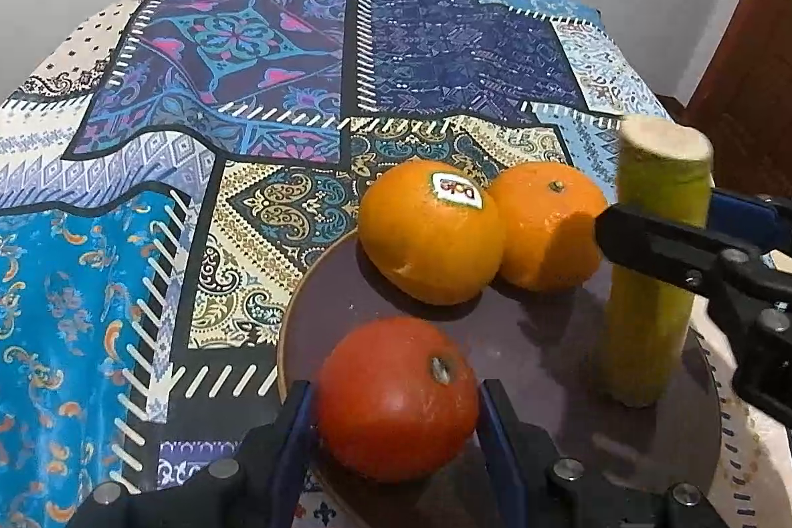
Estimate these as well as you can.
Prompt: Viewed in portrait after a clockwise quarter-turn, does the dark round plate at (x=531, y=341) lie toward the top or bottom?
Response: bottom

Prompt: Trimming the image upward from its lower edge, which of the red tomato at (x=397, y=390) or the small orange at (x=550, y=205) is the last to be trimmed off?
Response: the small orange

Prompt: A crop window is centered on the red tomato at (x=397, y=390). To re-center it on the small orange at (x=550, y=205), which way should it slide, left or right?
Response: right

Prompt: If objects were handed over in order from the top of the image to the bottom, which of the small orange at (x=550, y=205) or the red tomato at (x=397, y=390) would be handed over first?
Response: the small orange

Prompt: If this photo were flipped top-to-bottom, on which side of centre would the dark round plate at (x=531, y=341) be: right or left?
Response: right

